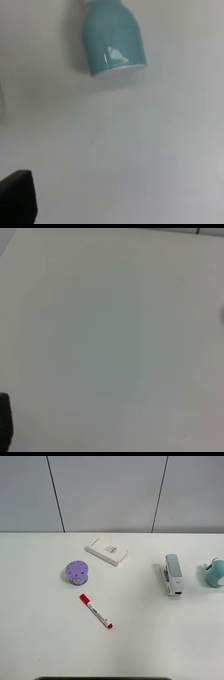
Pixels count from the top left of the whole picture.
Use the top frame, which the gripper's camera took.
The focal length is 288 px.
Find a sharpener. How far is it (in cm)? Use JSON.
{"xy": [113, 39], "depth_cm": 28.1}
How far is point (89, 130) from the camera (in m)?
0.366
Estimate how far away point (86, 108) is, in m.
0.366
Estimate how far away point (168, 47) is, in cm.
37.5
